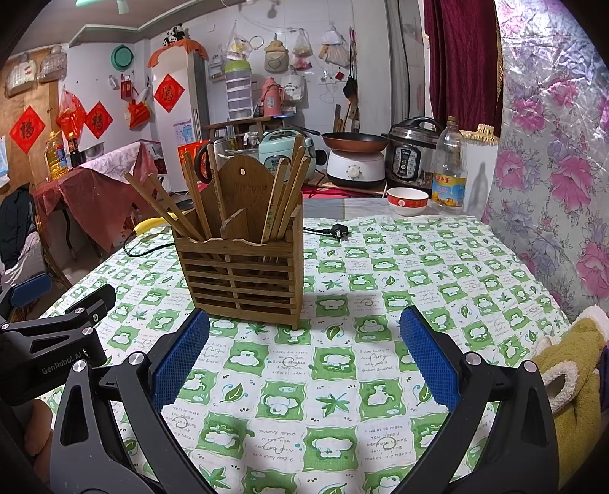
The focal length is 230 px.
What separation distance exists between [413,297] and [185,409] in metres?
0.32

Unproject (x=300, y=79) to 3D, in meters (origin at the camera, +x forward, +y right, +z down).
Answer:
(1.881, -0.046, -1.605)

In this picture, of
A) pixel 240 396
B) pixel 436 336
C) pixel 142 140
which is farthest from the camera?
pixel 142 140

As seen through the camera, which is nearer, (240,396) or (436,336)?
(436,336)

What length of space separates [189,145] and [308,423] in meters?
2.20

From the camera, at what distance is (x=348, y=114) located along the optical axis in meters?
2.00

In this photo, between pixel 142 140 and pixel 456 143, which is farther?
pixel 142 140

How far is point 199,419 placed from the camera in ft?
0.52

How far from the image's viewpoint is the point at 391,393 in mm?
181

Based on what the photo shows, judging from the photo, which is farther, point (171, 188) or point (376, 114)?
point (171, 188)

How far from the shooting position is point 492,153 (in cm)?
51.8

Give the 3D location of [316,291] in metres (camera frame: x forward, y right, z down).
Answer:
(0.338, 0.016, 0.070)

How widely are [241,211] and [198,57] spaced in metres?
2.63

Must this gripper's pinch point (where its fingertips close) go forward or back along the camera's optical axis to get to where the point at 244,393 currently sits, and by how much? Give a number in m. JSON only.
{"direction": "forward", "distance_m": 0.062}

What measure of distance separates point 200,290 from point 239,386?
0.13 meters

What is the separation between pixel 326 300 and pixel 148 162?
1971 millimetres

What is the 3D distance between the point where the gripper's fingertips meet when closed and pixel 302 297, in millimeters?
190

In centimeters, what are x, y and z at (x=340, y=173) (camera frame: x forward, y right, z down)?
(80.7, 12.5, -25.2)

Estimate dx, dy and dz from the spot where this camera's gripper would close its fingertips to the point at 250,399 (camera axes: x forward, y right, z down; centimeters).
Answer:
(5.7, -5.4, 11.5)

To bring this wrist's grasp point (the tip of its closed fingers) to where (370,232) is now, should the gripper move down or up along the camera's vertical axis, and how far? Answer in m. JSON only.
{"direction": "up", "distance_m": 0.061}

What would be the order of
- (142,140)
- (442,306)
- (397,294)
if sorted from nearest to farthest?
(442,306)
(397,294)
(142,140)

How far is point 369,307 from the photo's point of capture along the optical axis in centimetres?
29.7

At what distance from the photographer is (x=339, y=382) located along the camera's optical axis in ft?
0.66

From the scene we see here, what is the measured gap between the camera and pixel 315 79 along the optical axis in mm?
1894

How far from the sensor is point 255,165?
0.26m

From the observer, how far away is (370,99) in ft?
5.88

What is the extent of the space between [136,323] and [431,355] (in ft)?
1.18
